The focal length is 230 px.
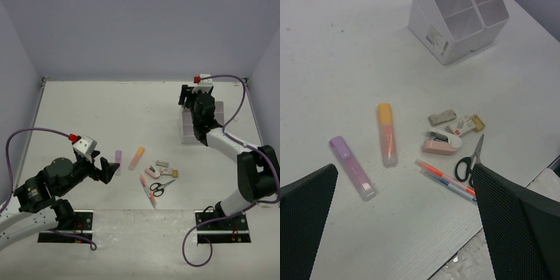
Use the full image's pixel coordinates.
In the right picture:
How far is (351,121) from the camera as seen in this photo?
1.342ft

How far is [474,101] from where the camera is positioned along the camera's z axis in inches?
19.44

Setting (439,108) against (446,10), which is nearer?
(439,108)

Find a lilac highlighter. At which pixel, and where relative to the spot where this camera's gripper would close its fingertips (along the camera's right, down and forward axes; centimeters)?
[352, 167], offset (-9.7, 1.9, 21.6)

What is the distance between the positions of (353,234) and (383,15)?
1.595ft

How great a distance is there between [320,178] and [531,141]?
1.516ft

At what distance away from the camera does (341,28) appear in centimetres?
49.6

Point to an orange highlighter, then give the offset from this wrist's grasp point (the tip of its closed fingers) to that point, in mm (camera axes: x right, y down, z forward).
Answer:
(386, 134), offset (-46, -35, 251)

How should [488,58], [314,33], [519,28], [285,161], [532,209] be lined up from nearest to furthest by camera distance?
[532,209], [285,161], [314,33], [488,58], [519,28]

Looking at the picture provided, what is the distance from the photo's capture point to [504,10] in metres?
0.53

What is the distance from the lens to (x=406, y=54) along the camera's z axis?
1.664 feet

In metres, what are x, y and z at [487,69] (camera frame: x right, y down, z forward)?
(0.160, -0.167, 0.545)

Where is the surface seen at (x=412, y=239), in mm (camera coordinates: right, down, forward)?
(-11, 155, 349)

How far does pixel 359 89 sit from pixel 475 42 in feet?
0.94

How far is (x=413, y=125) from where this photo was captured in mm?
434

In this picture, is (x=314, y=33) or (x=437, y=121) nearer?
(x=437, y=121)

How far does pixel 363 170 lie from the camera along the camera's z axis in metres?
0.37

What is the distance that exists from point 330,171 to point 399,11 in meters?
0.54

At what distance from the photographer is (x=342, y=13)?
20.32 inches
